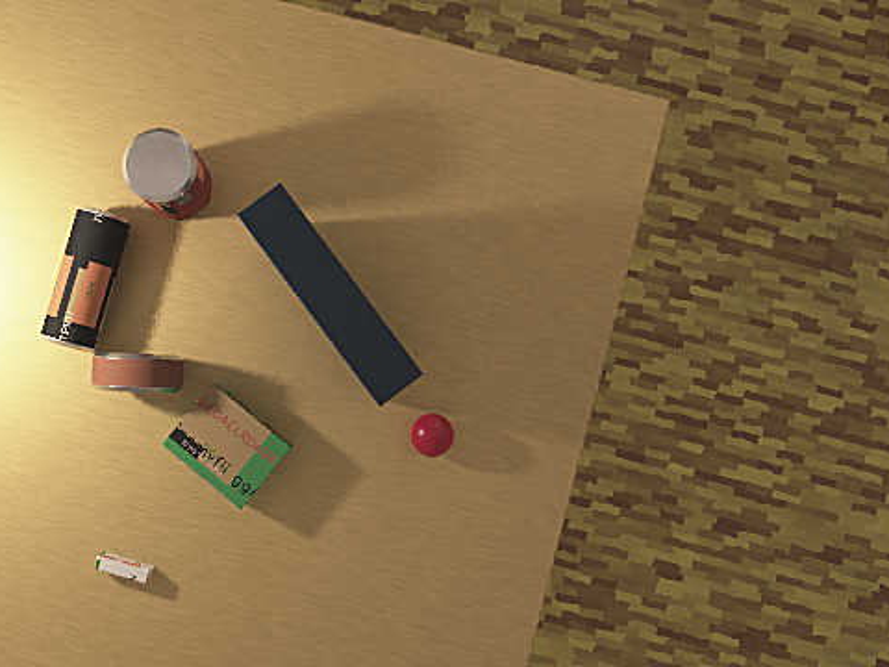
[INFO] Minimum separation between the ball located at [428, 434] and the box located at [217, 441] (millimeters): 114 mm
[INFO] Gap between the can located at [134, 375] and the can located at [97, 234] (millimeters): 9 mm
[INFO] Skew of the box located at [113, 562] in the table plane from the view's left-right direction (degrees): 16°
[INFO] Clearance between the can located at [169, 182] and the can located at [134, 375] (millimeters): 134 mm
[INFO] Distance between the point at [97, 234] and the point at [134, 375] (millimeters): 143 mm
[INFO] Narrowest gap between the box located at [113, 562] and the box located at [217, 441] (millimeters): 103 mm
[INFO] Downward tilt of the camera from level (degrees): 84°
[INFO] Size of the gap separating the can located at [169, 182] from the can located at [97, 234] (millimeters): 25 mm
